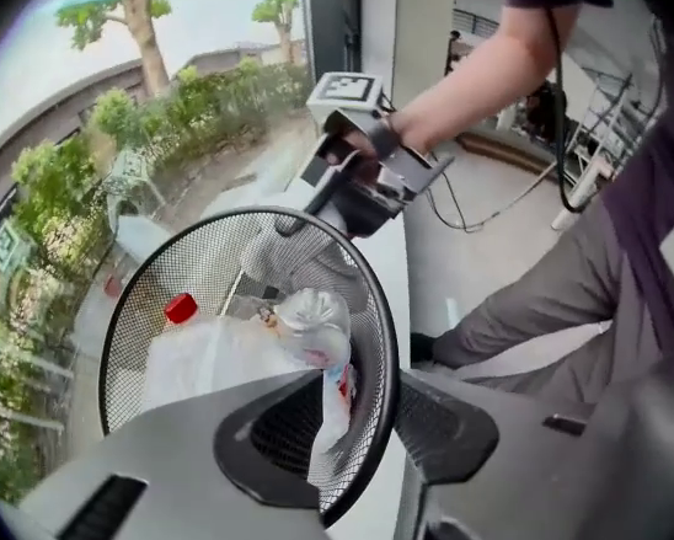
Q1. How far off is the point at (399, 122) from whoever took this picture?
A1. 159 millimetres

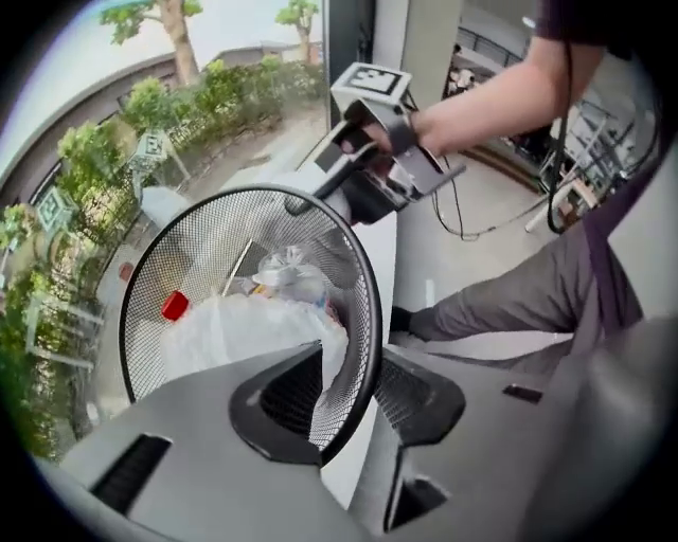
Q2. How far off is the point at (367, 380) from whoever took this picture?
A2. 93 millimetres

